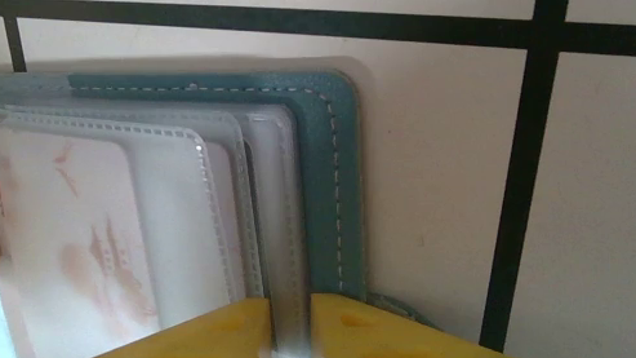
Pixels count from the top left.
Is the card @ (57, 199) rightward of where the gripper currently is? No.
